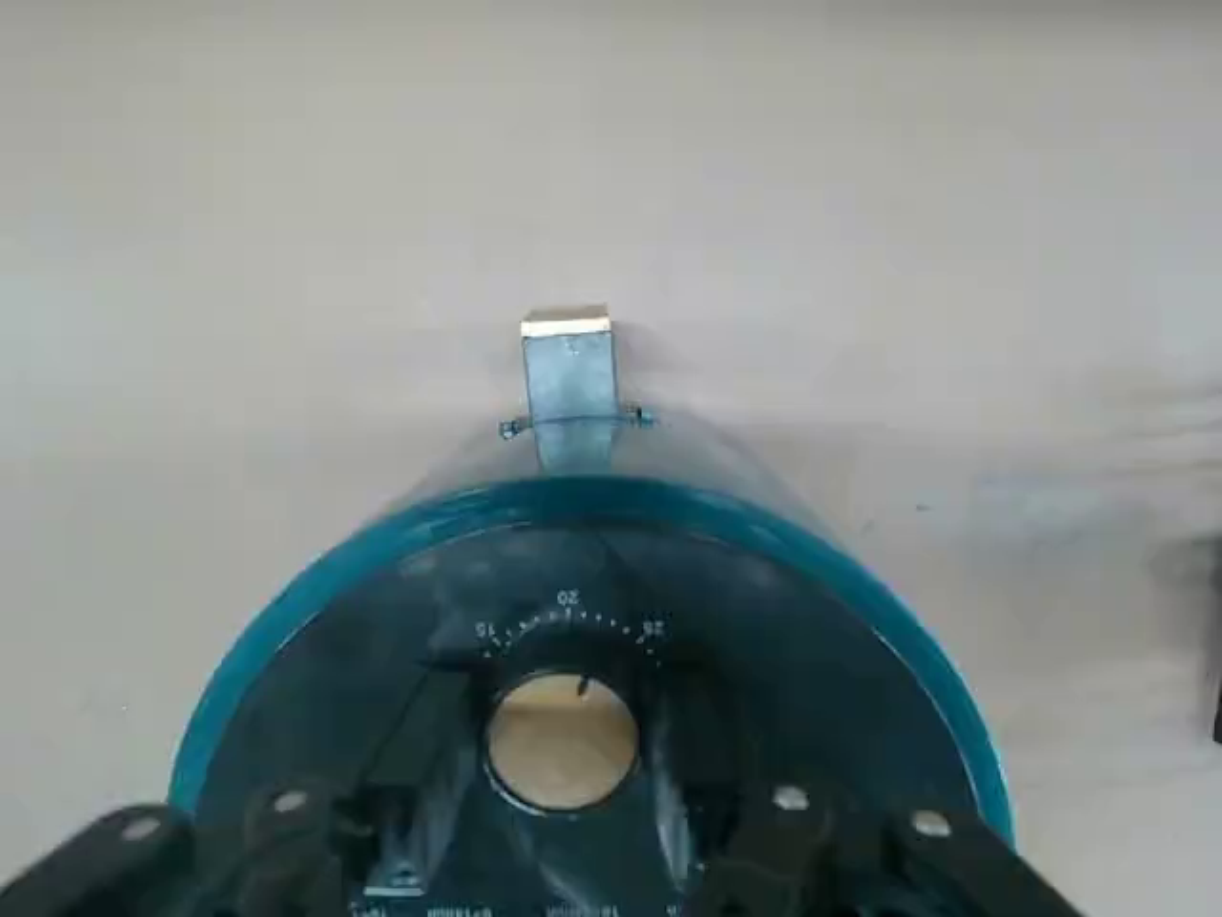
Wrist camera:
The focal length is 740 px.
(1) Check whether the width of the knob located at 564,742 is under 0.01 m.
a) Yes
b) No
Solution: b
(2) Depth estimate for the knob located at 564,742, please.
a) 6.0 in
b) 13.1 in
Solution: a
